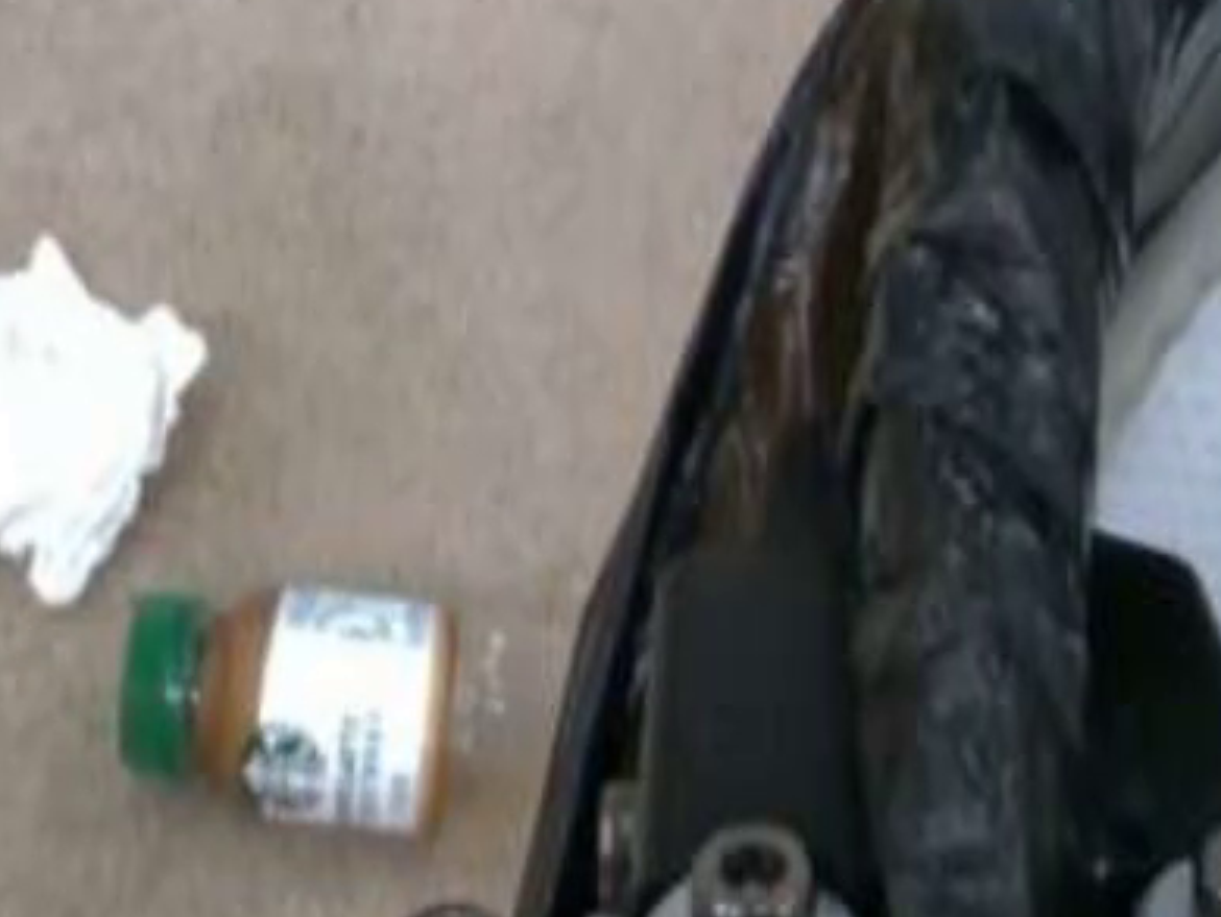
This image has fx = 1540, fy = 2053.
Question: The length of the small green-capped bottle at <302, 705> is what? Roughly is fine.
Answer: A ruler laid along the small green-capped bottle at <302, 705> would read about 9 centimeters.

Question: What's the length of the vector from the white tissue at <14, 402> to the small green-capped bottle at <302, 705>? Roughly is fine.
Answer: The distance separating the white tissue at <14, 402> and the small green-capped bottle at <302, 705> is roughly 13 centimeters.

